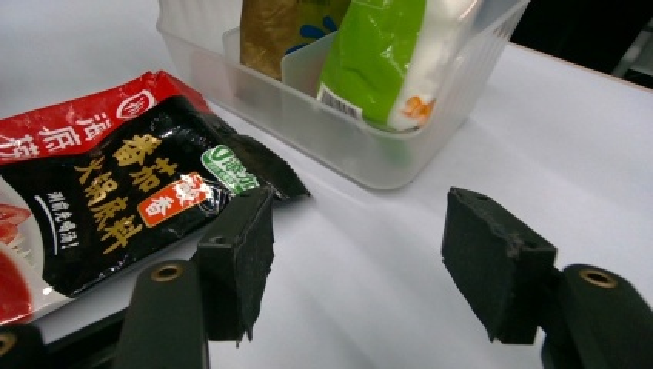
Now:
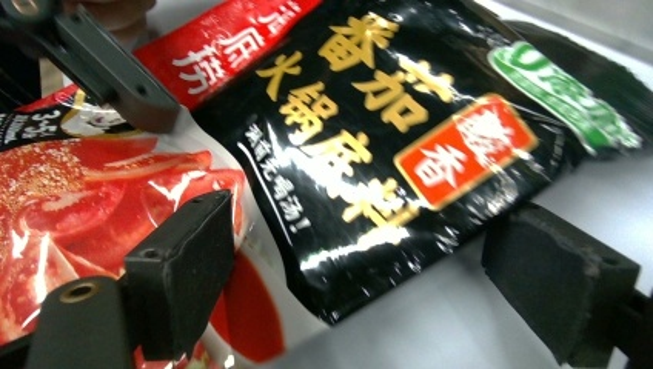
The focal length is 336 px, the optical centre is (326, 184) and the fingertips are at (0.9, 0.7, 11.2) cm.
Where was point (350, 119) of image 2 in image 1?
[122, 190]
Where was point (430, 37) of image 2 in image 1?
[175, 146]
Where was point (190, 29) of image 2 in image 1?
[12, 122]
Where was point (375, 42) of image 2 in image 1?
[147, 151]
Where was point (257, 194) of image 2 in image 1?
[43, 227]
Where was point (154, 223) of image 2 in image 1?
out of view
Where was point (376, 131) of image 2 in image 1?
[133, 194]
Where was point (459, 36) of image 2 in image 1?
[191, 144]
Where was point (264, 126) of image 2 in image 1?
[67, 195]
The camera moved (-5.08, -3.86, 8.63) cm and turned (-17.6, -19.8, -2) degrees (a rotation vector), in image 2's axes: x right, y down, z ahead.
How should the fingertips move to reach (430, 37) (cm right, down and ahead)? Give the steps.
Match in image 1: (175, 146)
Lens distortion: small
Without the rotation = (175, 146) rotated by (17.6, 19.8, 2) degrees = (297, 38)
Disparity in x = 297 - 430 = -133 px
Pixels from centre = 297 - 326 = -29 px
Depth = (focal length · move right - pixels from centre · move ahead) / disparity = (336 · (-5.08) - (-29) · 8.63) / (-133) = (-1706.88 - (-250.27)) / (-133) = -1456.61 / (-133) = 11.0 cm
Right of the camera = (x - centre x) · depth / focal length = (430 - 326) · 11.0 / 336 = 3.4 cm
Down from the camera = (y - centre y) · depth / focal length = (37 - 184) · 11.0 / 336 = -4.8 cm
From the fingertips = (right, down, depth) - fingertips = (3.4, -4.8, 11.0) - (0.9, 0.7, 11.2) = (2.5, -5.5, -0.2) cm
Between the fingers? no
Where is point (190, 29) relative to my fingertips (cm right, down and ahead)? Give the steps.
Match in image 1: (12, 122)
Lens distortion: small, but the parallax is too slight for a reliable depth
Estimated depth ≈ 13.6 cm
Right of the camera = (x - centre x) · depth / focal length = (190 - 326) · 13.6 / 336 = -5.5 cm
Down from the camera = (y - centre y) · depth / focal length = (29 - 184) · 13.6 / 336 = -6.3 cm
From the fingertips = (right, down, depth) - fingertips = (-5.5, -6.3, 13.6) - (0.9, 0.7, 11.2) = (-6.4, -7.0, 2.4) cm
Between the fingers? no
